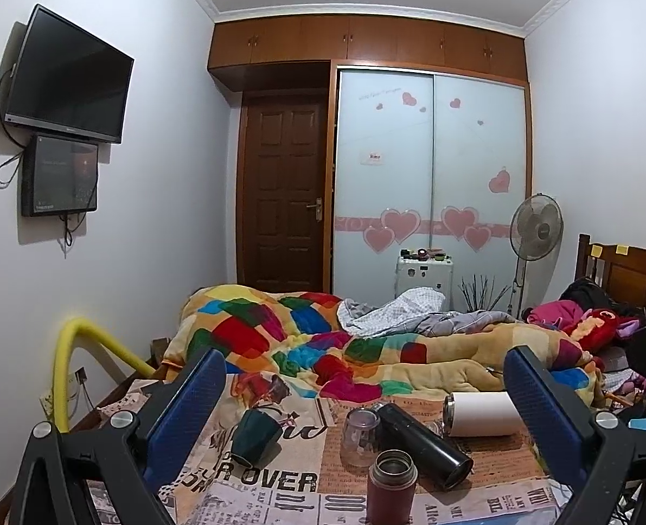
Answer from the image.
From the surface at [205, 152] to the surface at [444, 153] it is 187 centimetres.
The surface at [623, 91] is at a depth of 97 centimetres.
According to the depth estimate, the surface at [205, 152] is 250 centimetres from the camera.
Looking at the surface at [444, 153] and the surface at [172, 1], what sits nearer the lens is the surface at [172, 1].
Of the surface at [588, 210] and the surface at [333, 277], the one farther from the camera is the surface at [333, 277].
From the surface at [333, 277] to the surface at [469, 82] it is 184 centimetres.
